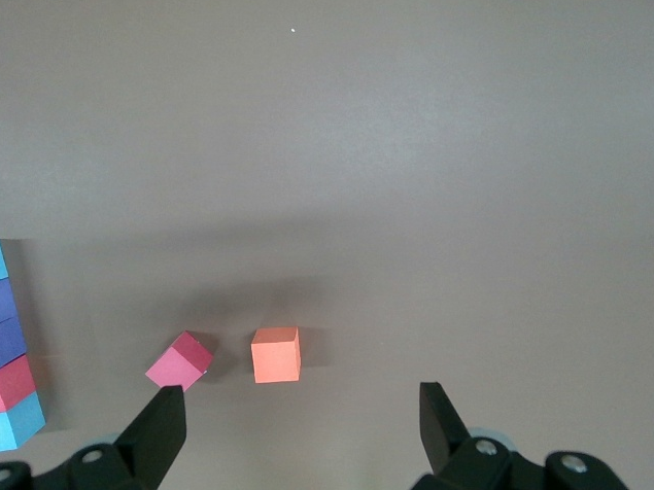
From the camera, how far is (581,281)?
60.0 centimetres

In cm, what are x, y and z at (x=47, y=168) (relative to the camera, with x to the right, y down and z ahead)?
(-40.0, -11.0, 56.8)

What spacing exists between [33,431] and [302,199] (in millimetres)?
549

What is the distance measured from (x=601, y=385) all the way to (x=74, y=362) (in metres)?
0.838

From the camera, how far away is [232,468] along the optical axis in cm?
65.7

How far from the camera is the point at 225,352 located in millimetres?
619

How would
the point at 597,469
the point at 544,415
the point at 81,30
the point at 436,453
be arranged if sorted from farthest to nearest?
the point at 544,415 → the point at 81,30 → the point at 436,453 → the point at 597,469

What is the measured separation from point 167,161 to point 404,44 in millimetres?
368

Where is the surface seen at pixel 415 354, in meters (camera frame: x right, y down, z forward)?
(0.138, 0.171, 0.621)

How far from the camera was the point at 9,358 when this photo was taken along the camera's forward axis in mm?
585

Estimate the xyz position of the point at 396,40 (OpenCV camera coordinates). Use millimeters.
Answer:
(94, -279, 539)

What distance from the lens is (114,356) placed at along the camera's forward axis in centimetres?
61.9

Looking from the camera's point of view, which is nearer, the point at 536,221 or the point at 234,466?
the point at 536,221

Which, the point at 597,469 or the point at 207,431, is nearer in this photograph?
the point at 597,469

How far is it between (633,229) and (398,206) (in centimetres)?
35.6

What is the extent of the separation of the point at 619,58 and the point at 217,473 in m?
0.873

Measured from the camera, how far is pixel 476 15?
1.753 feet

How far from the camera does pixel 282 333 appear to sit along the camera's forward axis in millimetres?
589

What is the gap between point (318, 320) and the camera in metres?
0.610

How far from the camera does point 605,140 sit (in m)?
0.563

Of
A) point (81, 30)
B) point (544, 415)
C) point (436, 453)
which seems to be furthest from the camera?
point (544, 415)

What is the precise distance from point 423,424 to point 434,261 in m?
0.466
